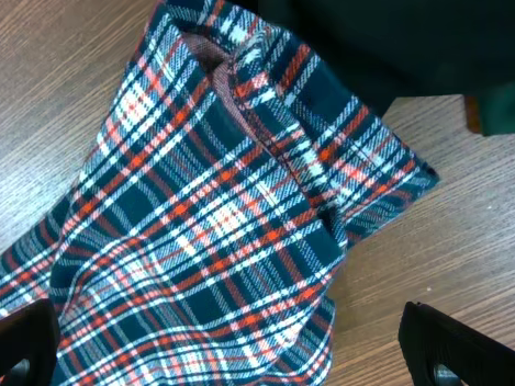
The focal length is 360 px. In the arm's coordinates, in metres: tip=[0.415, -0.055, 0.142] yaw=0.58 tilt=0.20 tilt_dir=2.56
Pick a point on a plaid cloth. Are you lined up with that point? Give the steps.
Plaid cloth: pixel (248, 171)
Spot straight below the gripper: (252, 216)
Offset right in the picture ≈ -0.001 m
Offset up in the picture ≈ 0.024 m
Picture right, in the arm's axes = (cos(yaw), sin(yaw)) = (cos(0.58), sin(0.58)) = (0.836, 0.548)
Picture up, in the arm's axes = (-sin(yaw), cos(yaw)) = (-0.548, 0.836)
Move = offset right × picture right + offset up × picture up = -0.001 × (0.836, 0.548) + 0.024 × (-0.548, 0.836) = (-0.014, 0.020) m
Target = tip + move = (0.415, -0.055) + (-0.014, 0.020) = (0.401, -0.035) m
Distance to move = √((-0.014)² + 0.020²) = 0.024 m
Lined up (within 0.02 m)? 0.024 ≥ 0.02, so no
